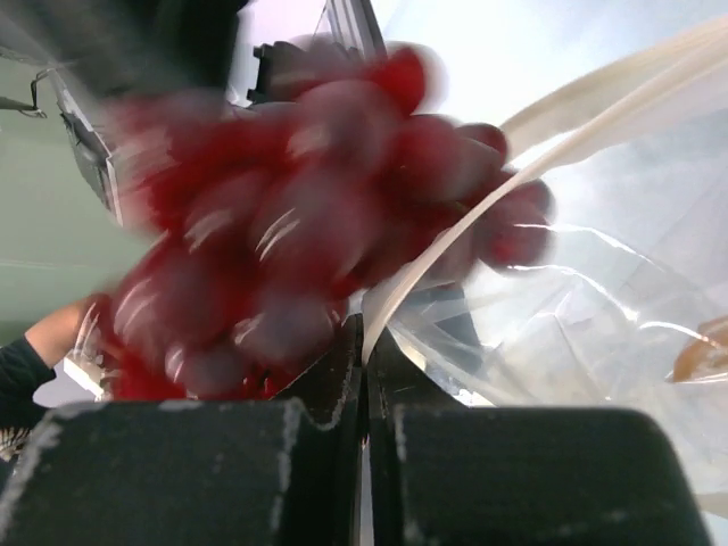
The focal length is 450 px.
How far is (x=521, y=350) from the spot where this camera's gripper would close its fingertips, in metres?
0.20

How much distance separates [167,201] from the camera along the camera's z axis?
10.8 centimetres

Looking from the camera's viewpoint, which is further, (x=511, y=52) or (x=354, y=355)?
(x=511, y=52)

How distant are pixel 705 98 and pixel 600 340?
137 mm

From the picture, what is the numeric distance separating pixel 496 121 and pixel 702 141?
16.3cm

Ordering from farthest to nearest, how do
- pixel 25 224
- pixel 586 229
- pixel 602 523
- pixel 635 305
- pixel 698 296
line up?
pixel 25 224 → pixel 586 229 → pixel 635 305 → pixel 698 296 → pixel 602 523

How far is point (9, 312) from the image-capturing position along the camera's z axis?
1596mm

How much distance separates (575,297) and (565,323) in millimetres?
18

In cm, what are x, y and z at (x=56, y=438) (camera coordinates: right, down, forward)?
(-2.4, 1.2, 3.3)

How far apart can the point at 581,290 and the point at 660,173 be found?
0.254 feet

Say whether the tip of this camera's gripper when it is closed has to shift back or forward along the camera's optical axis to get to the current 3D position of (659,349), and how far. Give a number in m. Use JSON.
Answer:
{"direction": "forward", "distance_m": 0.086}

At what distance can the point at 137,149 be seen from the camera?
10.7 cm

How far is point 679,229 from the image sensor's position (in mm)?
226

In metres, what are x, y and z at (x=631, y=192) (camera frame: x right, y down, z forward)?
(0.148, -0.047, 0.248)

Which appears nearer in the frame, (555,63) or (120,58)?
(120,58)

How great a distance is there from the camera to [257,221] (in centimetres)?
11.0

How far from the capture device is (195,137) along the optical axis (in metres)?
0.11

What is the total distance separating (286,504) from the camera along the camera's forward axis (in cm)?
3.5

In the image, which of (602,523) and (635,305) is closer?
(602,523)

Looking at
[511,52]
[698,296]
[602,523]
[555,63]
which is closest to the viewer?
[602,523]

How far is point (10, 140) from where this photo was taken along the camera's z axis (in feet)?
4.63

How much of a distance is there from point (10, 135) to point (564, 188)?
174.1 centimetres

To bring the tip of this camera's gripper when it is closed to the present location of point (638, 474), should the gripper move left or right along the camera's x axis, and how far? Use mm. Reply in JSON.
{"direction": "right", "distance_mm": 20}

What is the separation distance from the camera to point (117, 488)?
0.102 feet

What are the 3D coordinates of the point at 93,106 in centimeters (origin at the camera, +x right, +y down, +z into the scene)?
(-7.1, -4.4, 11.3)

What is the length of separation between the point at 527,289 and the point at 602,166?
0.290ft

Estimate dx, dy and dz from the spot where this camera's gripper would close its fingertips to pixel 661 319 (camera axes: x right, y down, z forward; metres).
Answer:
(0.156, 0.006, 0.084)
